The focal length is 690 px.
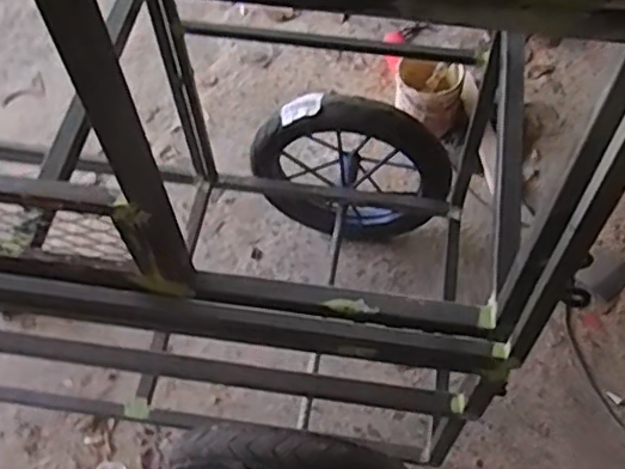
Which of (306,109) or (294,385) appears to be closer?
(294,385)

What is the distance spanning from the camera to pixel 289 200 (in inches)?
65.92

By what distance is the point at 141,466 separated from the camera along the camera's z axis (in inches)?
62.62

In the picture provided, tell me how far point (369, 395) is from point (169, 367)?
289 millimetres

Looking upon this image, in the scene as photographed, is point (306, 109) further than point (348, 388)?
Yes

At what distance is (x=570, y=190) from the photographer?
1.697 feet

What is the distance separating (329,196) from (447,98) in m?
0.554

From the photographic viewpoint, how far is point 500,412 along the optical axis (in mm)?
1627

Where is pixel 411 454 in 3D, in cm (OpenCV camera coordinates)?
(19.0, 42.0, 129.5)

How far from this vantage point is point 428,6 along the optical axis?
37.4cm

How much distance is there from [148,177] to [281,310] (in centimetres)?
23.3

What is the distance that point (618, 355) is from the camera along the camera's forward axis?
1686 millimetres

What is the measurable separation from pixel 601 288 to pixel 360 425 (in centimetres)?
73.0

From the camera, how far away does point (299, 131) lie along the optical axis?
5.102 ft

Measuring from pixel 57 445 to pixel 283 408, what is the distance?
538 mm

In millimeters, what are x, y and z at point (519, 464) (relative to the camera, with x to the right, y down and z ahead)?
(479, 533, 1558)

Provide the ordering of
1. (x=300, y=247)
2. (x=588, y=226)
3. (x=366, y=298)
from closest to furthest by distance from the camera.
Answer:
1. (x=588, y=226)
2. (x=366, y=298)
3. (x=300, y=247)

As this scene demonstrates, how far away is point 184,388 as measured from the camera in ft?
5.433

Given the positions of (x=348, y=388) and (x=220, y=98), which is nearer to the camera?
(x=348, y=388)

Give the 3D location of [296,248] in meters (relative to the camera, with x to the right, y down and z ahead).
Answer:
(-0.042, 0.039, 1.915)

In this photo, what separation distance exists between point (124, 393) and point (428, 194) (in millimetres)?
894

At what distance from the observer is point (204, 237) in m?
1.928

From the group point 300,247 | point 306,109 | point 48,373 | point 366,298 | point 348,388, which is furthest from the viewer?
point 300,247
